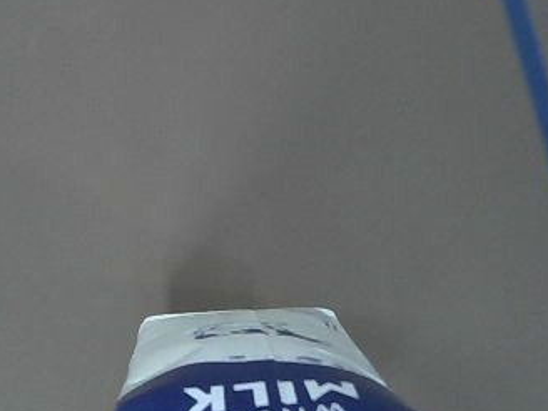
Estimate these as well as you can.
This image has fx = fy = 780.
The distance from the camera to point x=365, y=156 is 330 millimeters.
The depth of point x=517, y=209 is 345 millimeters.
Point x=426, y=177 sits 336 millimeters from the camera.
The range from the camera to point x=204, y=224 is 319 millimeters.
From the lens, point x=435, y=101 is about 334 millimeters away.
The estimated depth of point x=351, y=167 from the camera is 329 millimeters.
Measured from the camera, point x=86, y=45 is 306 millimeters away.
